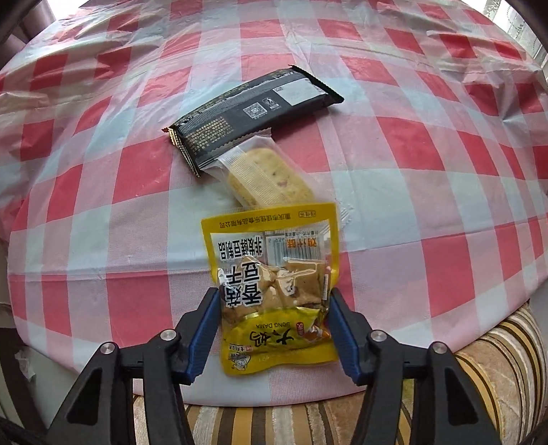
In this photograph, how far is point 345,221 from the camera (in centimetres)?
13.4

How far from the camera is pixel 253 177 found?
12.3 centimetres

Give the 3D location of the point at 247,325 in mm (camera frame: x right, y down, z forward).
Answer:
(-13, 51, 101)

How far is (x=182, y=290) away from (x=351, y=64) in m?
0.268

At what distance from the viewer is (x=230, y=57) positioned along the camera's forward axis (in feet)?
0.631

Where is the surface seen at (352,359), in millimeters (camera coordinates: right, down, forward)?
(29, 50, 66)

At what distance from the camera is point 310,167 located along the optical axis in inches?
5.74

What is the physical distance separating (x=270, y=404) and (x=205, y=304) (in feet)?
0.251

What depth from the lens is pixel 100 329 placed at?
11.2 centimetres

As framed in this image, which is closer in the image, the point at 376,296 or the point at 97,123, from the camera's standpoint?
the point at 376,296

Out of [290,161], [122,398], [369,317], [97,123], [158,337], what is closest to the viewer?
[122,398]

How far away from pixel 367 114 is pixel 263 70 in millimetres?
108

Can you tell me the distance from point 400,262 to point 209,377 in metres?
0.141

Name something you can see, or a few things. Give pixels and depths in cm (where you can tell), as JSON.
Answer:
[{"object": "long black bar wrapper", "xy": [250, 109], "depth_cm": 14.5}, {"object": "bench", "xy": [437, 202], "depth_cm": 13.8}, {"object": "clear-wrapped cake slice", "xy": [267, 176]}]

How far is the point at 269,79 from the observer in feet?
0.514

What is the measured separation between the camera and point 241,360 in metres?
0.102

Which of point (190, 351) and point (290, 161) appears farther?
point (290, 161)

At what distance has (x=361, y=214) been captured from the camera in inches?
5.32
